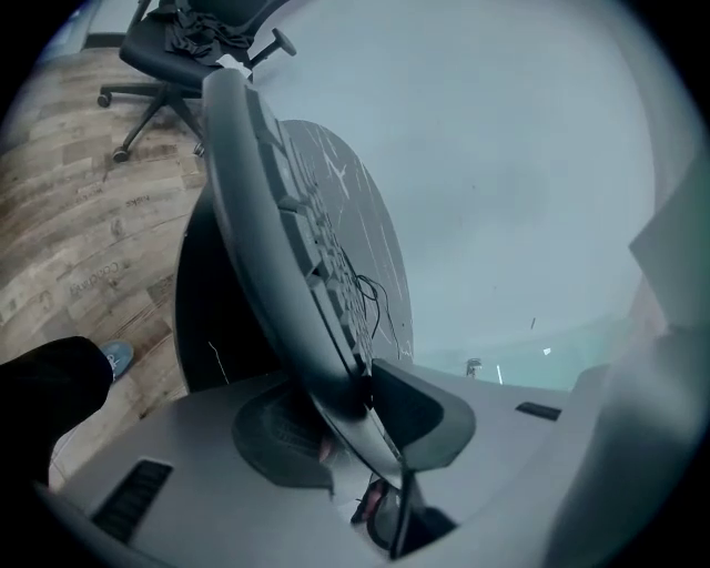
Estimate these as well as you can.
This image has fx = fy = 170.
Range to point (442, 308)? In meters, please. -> 0.839
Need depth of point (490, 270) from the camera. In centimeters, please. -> 66.8
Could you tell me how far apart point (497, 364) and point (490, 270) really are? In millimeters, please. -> 755
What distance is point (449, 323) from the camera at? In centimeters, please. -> 86.4
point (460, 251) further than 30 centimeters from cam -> Yes
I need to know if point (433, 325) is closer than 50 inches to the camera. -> Yes
